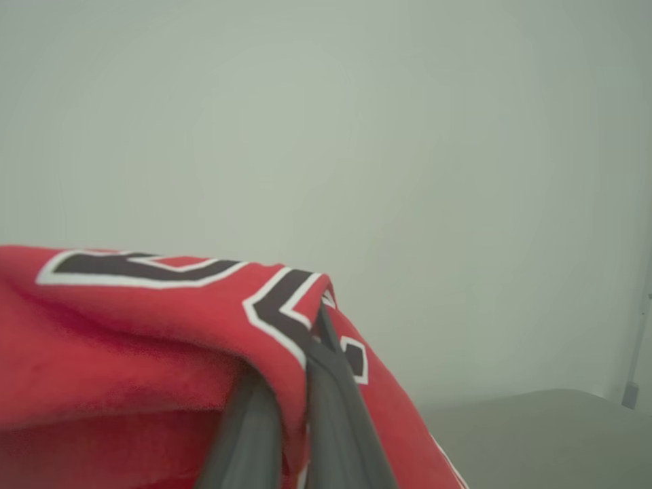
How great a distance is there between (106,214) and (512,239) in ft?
2.643

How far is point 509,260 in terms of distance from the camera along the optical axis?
76.1 cm

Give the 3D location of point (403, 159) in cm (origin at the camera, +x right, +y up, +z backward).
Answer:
(14.7, 16.8, -69.6)

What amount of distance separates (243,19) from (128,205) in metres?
0.372

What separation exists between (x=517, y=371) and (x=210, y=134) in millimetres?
860

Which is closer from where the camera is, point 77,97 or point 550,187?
point 77,97

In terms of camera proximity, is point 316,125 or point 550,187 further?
point 550,187

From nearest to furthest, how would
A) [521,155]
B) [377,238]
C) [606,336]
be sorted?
[377,238] → [521,155] → [606,336]

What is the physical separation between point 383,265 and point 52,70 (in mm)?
666

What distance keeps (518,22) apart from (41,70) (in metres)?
0.882

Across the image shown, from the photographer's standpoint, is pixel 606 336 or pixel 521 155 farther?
pixel 606 336

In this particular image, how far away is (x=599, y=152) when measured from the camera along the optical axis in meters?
0.811

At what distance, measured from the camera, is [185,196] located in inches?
22.99

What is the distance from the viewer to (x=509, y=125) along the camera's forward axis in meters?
0.769

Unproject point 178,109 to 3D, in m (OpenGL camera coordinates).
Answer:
(-0.254, 0.233, -0.563)

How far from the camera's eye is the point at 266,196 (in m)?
0.625

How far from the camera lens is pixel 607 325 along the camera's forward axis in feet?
2.911

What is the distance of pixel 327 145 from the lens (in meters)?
0.644

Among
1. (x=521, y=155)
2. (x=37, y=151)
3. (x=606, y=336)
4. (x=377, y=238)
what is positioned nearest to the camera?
(x=37, y=151)

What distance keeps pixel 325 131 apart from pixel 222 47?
224 millimetres

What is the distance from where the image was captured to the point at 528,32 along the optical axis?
733 millimetres

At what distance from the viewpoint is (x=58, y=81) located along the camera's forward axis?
0.505m

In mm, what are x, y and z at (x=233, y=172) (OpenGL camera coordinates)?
(-171, 132, -601)
